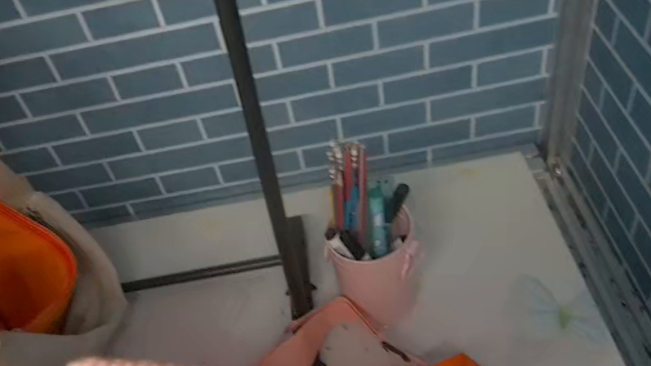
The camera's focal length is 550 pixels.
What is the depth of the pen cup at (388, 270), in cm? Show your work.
Physical size ≈ 9.2 cm
Edge pixels: (343, 294), (420, 254)
Size in pixels = √((420 − 343)² + (294 − 254)²) = 87 px
Depth = focal length × physical size / size in pixels = 550 × 9.2 / 87 = 58.2 cm
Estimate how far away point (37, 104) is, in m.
0.740
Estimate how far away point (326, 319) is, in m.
0.613
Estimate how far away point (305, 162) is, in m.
0.829
